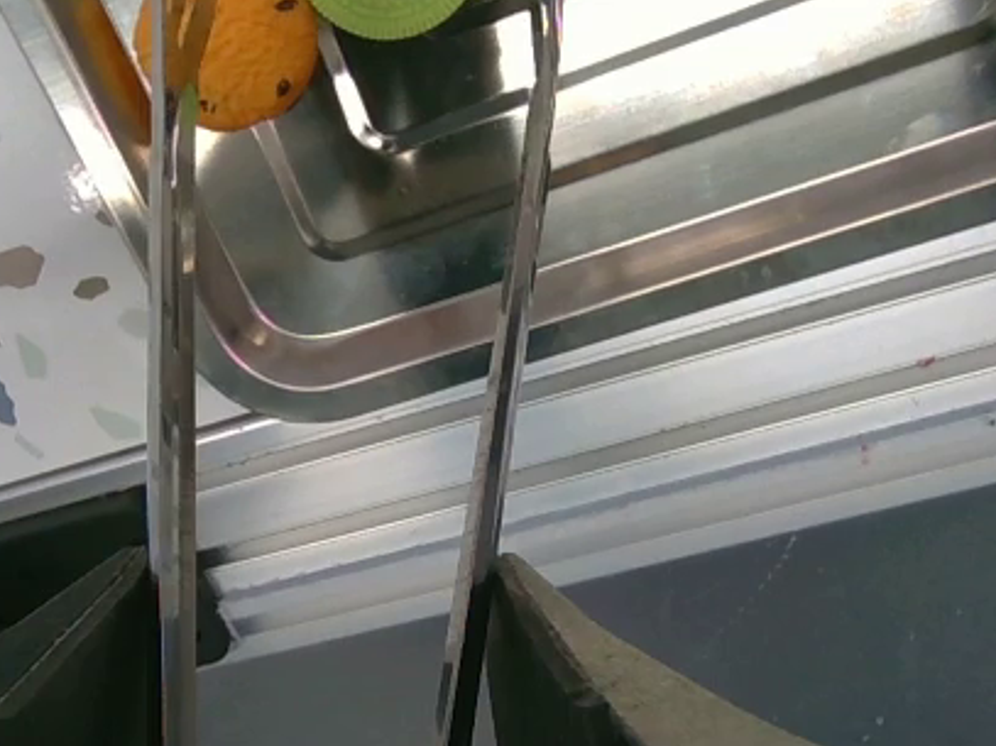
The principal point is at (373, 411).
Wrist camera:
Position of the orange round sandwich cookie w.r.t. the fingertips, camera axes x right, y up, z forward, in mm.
-17, 108, 71
